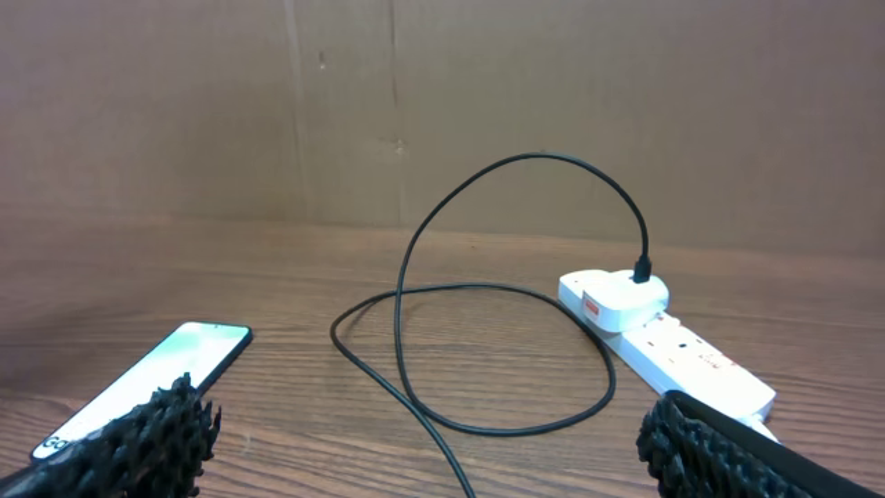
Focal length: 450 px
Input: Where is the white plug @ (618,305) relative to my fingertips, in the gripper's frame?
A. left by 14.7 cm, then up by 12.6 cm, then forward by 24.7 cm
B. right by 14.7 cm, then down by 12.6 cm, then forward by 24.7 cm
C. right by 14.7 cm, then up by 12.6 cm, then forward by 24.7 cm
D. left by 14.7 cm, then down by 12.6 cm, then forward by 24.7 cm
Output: B
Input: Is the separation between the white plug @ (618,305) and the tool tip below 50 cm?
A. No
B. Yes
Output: B
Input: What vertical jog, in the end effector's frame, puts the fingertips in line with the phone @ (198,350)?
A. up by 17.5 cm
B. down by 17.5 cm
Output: B
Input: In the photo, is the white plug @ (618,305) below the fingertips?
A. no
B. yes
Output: A
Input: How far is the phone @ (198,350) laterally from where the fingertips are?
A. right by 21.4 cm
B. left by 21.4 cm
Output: B
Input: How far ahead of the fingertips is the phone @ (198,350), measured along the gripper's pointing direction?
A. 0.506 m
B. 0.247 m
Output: B
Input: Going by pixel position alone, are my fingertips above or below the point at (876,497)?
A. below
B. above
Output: B
